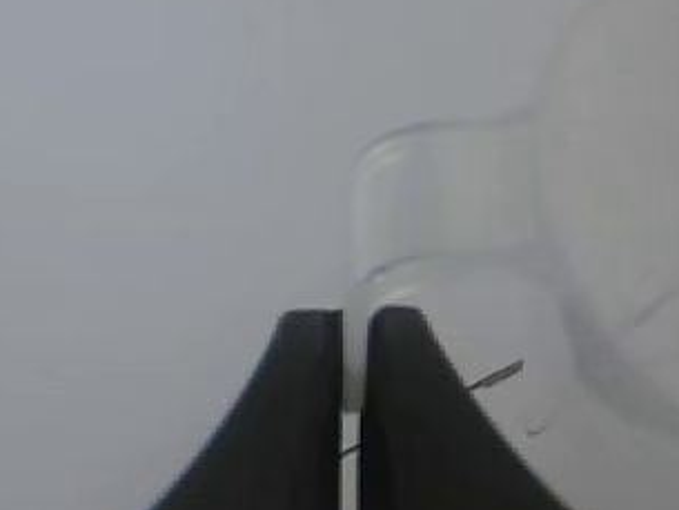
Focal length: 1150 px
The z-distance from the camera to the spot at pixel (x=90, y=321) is 451mm.
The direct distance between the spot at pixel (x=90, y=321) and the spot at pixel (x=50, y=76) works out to 96mm.
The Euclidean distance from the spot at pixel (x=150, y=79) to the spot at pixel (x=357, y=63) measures 79mm.
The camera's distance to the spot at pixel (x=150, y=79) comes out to 427mm.
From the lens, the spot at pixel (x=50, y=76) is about 423mm away.
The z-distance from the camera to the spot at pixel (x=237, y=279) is 454mm.
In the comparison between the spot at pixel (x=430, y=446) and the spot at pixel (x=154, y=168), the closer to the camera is the spot at pixel (x=430, y=446).
